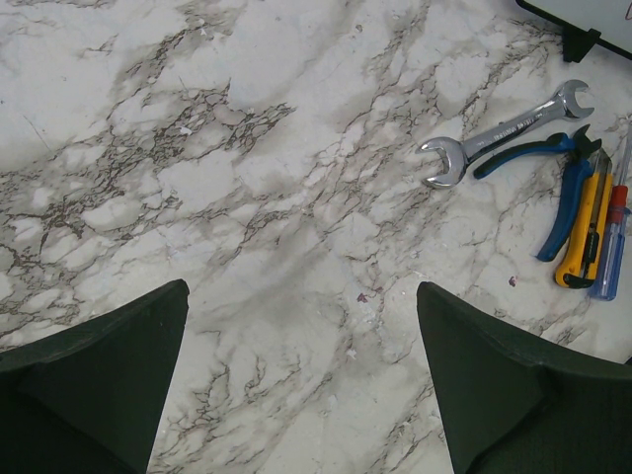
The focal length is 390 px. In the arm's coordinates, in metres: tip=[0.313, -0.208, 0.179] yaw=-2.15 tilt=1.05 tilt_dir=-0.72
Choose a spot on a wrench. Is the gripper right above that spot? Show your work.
Wrench: at (457, 155)
Where the gripper would land: (259, 297)
Gap right in the picture ≈ 0.177 m
Gap up in the picture ≈ 0.130 m
Picture right, in the arm's axes = (cos(yaw), sin(yaw)) = (cos(-2.15), sin(-2.15)) = (-0.547, -0.837)
Picture up, in the arm's axes = (-sin(yaw), cos(yaw)) = (0.837, -0.547)
Move = gap right × picture right + gap up × picture up = 0.177 × (-0.547, -0.837) + 0.130 × (0.837, -0.547) = (0.012, -0.219) m
New position = tip + move = (0.313, -0.208) + (0.012, -0.219) = (0.325, -0.427) m
Distance to move = √(0.012² + (-0.219)²) = 0.219 m
Lined up (within 0.02 m)? 0.219 ≥ 0.02, so no
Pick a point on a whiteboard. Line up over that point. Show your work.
Whiteboard: at (608, 17)
Where the gripper would land: (259, 297)
Gap right in the picture ≈ 0.329 m
Gap up in the picture ≈ 0.274 m
Picture right, in the arm's axes = (cos(yaw), sin(yaw)) = (cos(-2.15), sin(-2.15)) = (-0.547, -0.837)
Picture up, in the arm's axes = (-sin(yaw), cos(yaw)) = (0.837, -0.547)
Move = gap right × picture right + gap up × picture up = 0.329 × (-0.547, -0.837) + 0.274 × (0.837, -0.547) = (0.049, -0.425) m
New position = tip + move = (0.313, -0.208) + (0.049, -0.425) = (0.362, -0.633) m
Distance to move = √(0.049² + (-0.425)²) = 0.428 m
Lined up already (within 0.02 m)? 0.428 ≥ 0.02, so no
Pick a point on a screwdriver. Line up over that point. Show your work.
Screwdriver: at (604, 288)
Where the gripper would land: (259, 297)
Gap right in the picture ≈ 0.333 m
Gap up in the picture ≈ 0.010 m
Picture right, in the arm's axes = (cos(yaw), sin(yaw)) = (cos(-2.15), sin(-2.15)) = (-0.547, -0.837)
Picture up, in the arm's axes = (-sin(yaw), cos(yaw)) = (0.837, -0.547)
Move = gap right × picture right + gap up × picture up = 0.333 × (-0.547, -0.837) + 0.010 × (0.837, -0.547) = (-0.174, -0.284) m
New position = tip + move = (0.313, -0.208) + (-0.174, -0.284) = (0.139, -0.492) m
Distance to move = √((-0.174)² + (-0.284)²) = 0.333 m
Lined up already (within 0.02 m)? 0.333 ≥ 0.02, so no
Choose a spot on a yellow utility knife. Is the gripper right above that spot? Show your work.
Yellow utility knife: at (576, 272)
Where the gripper would land: (259, 297)
Gap right in the picture ≈ 0.298 m
Gap up in the picture ≈ 0.025 m
Picture right, in the arm's axes = (cos(yaw), sin(yaw)) = (cos(-2.15), sin(-2.15)) = (-0.547, -0.837)
Picture up, in the arm's axes = (-sin(yaw), cos(yaw)) = (0.837, -0.547)
Move = gap right × picture right + gap up × picture up = 0.298 × (-0.547, -0.837) + 0.025 × (0.837, -0.547) = (-0.142, -0.263) m
New position = tip + move = (0.313, -0.208) + (-0.142, -0.263) = (0.171, -0.471) m
Distance to move = √((-0.142)² + (-0.263)²) = 0.299 m
Lined up (within 0.02 m)? 0.299 ≥ 0.02, so no
